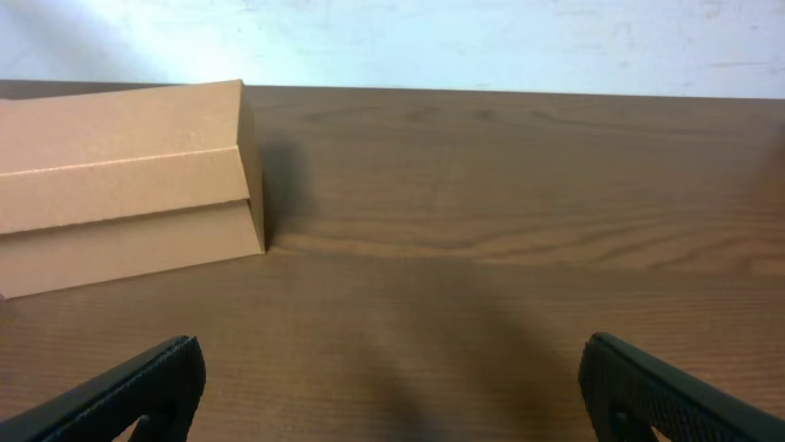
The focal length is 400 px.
- With 9 centimetres more along my pointing direction, would I still be short of the box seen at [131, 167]? (yes/no)
- yes
- In the left-right direction, how far is the box from the fingers in cm?
- left: 16.6 centimetres
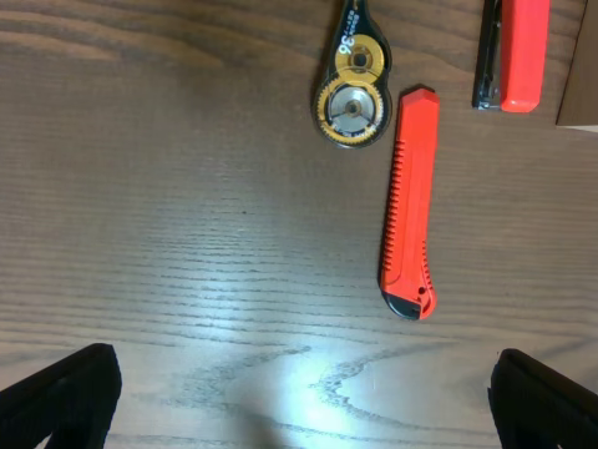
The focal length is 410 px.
- With 9.2 centimetres more along my pointing direction, would I still be short of the red utility knife seen at [406, 286]? (yes/no)
- yes
- In the left-right direction, how far is the stapler seen at [512, 51] from the fingers in cm?
- right: 11.4 centimetres
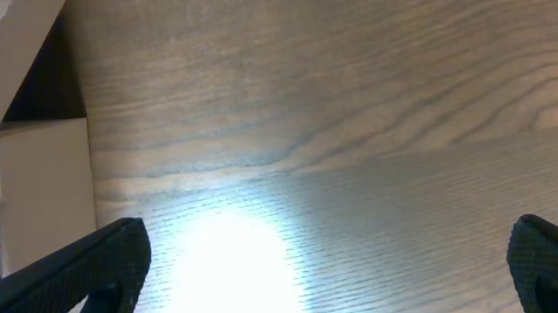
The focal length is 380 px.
- With 10 centimetres more along my pointing direction, would I still be short of the box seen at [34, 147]? (yes/no)
- yes
- In the left-right direction, how far is the box from the fingers in cm?
- left: 19.8 centimetres
